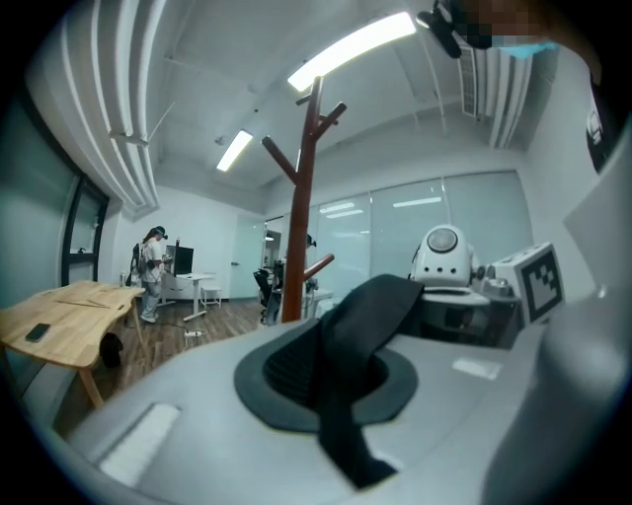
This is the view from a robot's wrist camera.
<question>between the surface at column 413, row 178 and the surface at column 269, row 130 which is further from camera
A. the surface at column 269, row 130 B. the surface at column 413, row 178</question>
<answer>A. the surface at column 269, row 130</answer>
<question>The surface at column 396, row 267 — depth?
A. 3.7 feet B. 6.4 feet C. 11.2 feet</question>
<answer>B. 6.4 feet</answer>
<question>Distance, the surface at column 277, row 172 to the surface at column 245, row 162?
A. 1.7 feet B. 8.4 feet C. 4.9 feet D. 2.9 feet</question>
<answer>D. 2.9 feet</answer>
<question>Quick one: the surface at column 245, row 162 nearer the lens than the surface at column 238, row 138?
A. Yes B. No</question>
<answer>B. No</answer>
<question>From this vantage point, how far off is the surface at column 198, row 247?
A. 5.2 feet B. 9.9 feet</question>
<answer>B. 9.9 feet</answer>
